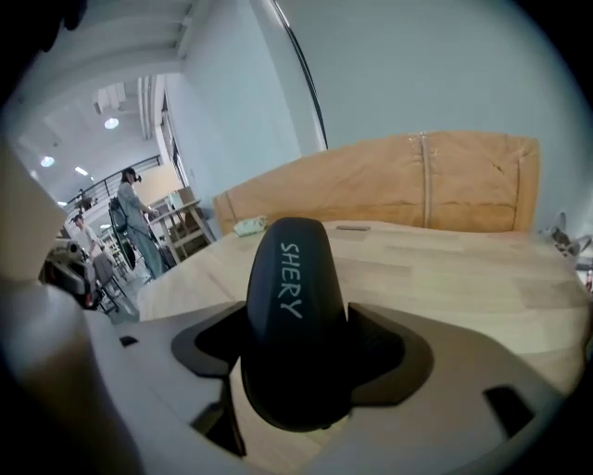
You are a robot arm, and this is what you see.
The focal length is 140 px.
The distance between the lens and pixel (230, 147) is 0.83 meters.
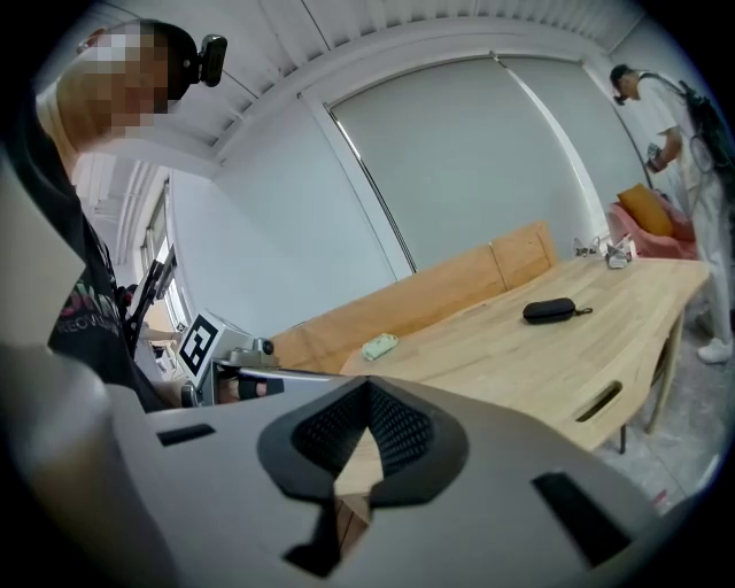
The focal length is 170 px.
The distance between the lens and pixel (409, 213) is 1.01 meters.
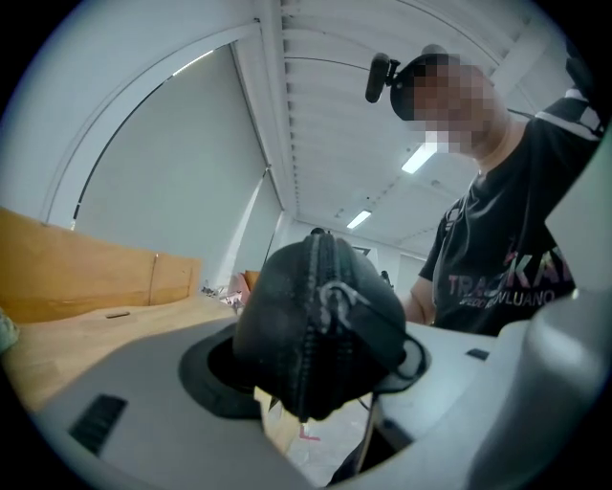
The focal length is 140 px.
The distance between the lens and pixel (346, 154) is 1.94 meters.
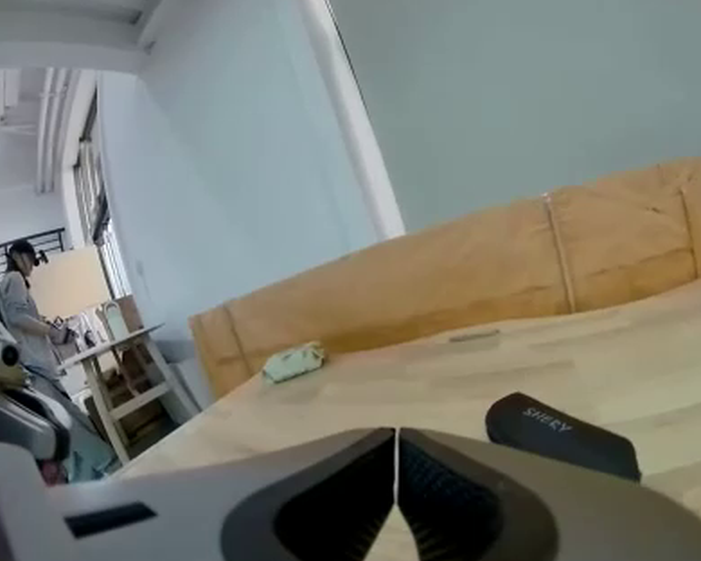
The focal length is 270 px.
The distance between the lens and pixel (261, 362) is 1.08 meters.
